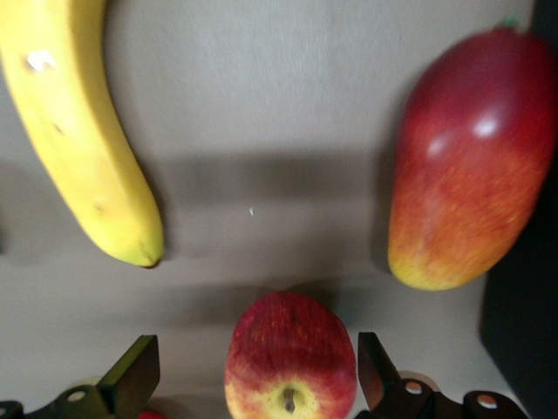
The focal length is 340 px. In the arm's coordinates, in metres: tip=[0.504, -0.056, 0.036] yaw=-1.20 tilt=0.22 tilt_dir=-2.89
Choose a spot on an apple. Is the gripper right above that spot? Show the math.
Apple: pixel (289, 356)
Spot straight below the gripper: (260, 341)
Offset right in the image ≈ 0.014 m
Offset up in the image ≈ -0.001 m
Image right, in the arm's axes = (cos(yaw), sin(yaw)) = (cos(-1.20), sin(-1.20)) = (0.362, -0.932)
Image up, in the arm's axes = (-sin(yaw), cos(yaw)) = (0.932, 0.362)
Move = offset right · image right + offset up · image up = 0.014 · (0.362, -0.932) + (-0.001) · (0.932, 0.362) = (0.004, -0.013) m
New position = tip + move = (0.504, -0.056) + (0.004, -0.013) = (0.508, -0.069) m
Length of the move = √(0.004² + (-0.013)²) = 0.014 m
Lined up (within 0.02 m)? 0.014 < 0.02, so yes
